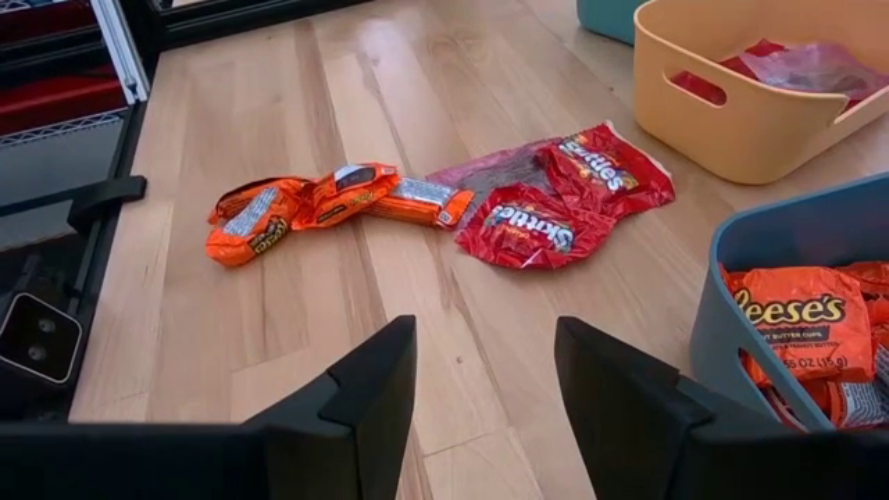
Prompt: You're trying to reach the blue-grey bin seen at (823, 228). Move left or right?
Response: I'm going with right.

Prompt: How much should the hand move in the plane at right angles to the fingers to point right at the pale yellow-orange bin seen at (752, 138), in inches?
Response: The move is 6.8 inches right and 1.0 inches up.

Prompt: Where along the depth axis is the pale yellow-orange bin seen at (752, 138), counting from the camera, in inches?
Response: Looks like 10.6 inches.

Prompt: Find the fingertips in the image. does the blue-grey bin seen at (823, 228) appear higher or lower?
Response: In the image, the blue-grey bin seen at (823, 228) appears higher than the fingertips.

